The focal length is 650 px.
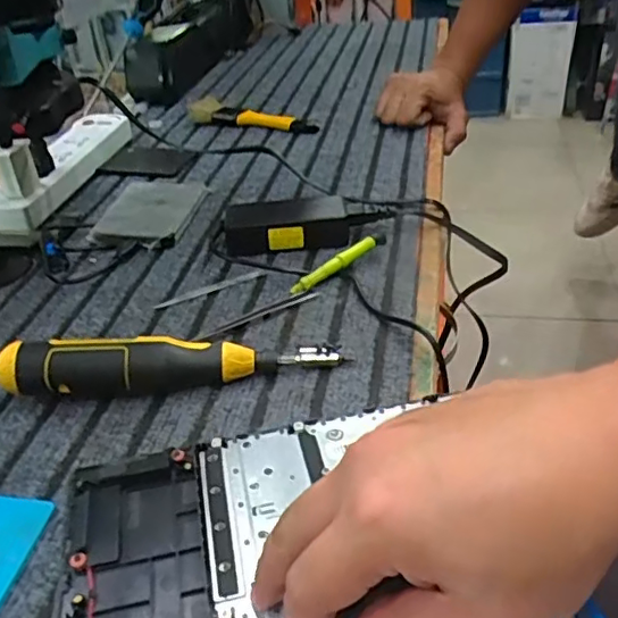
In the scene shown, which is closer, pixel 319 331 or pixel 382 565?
pixel 382 565

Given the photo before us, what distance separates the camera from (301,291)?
0.520 m

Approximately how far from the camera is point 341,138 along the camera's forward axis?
0.806 metres

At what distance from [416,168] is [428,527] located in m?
0.552

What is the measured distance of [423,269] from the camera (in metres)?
0.548

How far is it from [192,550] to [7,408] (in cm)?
18.9

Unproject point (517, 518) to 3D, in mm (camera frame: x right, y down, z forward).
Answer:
(70, 70, 218)

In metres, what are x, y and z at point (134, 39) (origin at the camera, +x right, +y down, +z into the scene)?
(-0.265, -0.410, 0.990)

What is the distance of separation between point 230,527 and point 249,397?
0.344 feet

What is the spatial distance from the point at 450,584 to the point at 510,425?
0.197 feet

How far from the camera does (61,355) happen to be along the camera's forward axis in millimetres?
422

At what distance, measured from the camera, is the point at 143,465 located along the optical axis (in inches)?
14.46

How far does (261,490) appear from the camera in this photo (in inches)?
14.16

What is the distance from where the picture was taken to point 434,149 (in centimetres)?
76.2

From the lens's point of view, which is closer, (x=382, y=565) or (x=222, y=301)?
(x=382, y=565)

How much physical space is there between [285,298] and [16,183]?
1.065 ft

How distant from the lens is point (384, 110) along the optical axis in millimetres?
828

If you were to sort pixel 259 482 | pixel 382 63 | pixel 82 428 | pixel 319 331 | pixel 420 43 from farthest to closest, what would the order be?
pixel 420 43 → pixel 382 63 → pixel 319 331 → pixel 82 428 → pixel 259 482

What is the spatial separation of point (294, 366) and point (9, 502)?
0.623 ft

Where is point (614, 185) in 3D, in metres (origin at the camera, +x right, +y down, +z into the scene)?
(0.789, -0.319, 1.687)

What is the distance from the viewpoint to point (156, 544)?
1.105 ft

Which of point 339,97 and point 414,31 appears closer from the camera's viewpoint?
point 339,97

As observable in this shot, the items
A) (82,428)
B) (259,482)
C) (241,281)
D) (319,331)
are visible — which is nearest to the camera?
(259,482)
